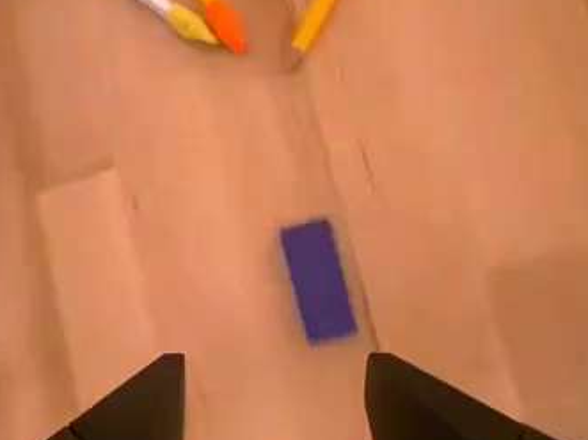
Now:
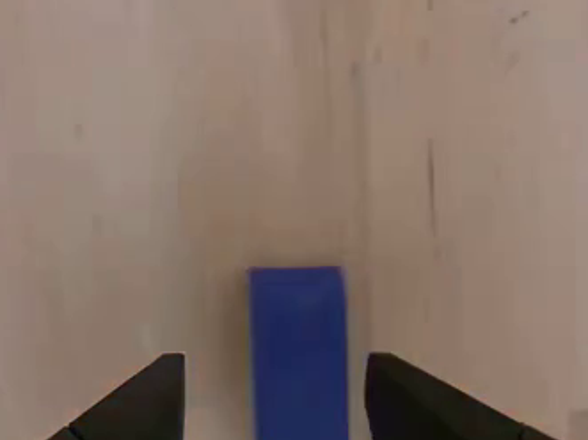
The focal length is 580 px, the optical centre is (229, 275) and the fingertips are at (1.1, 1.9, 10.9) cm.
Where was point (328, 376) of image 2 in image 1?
[331, 273]
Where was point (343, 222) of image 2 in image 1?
[324, 197]
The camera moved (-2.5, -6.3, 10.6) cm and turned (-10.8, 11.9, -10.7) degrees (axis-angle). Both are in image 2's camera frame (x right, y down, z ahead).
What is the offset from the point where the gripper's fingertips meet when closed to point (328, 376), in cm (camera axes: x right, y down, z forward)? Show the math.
Same point in image 1: (331, 273)
Lens distortion: small
With the camera's turn undone = (331, 273) rotated by (10.8, -11.9, 10.7) degrees = (219, 171)
Parallax in y = 171 - 376 = -205 px
Pixels from centre = 171 - 275 = -104 px
Depth = (focal length × move down - pixels from centre × move ahead) / parallax = (580 × (-6.3) - (-104) × 10.6) / (-205) = (-3654 - (-1102.4)) / (-205) = -2551.6 / (-205) = 12.4 cm
Right of the camera = (x - centre x) × depth / focal length = (328 - 229) × 12.4 / 580 = 2.1 cm
Down from the camera = (y - centre y) × depth / focal length = (376 - 275) × 12.4 / 580 = 2.2 cm
Offset = (right, down, depth) - fingertips = (2.1, 2.2, 12.4) - (1.1, 1.9, 10.9) = (1.0, 0.3, 1.5) cm
Between the fingers? maybe
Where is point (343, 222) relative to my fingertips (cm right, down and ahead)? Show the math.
Same point in image 1: (324, 197)
Lens distortion: small
With the camera's turn undone = (324, 197) rotated by (10.8, -11.9, 10.7) degrees = (228, 92)
Parallax in y = 92 - 222 = -130 px
Pixels from centre = 92 - 275 = -183 px
Depth = (focal length × move down - pixels from centre × move ahead) / parallax = (580 × (-6.3) - (-183) × 10.6) / (-130) = (-3654 - (-1939.8)) / (-130) = -1714.2 / (-130) = 13.2 cm
Right of the camera = (x - centre x) × depth / focal length = (343 - 229) × 13.2 / 580 = 2.6 cm
Down from the camera = (y - centre y) × depth / focal length = (222 - 275) × 13.2 / 580 = -1.2 cm
Offset = (right, down, depth) - fingertips = (2.6, -1.2, 13.2) - (1.1, 1.9, 10.9) = (1.5, -3.1, 2.3) cm
Between the fingers? no
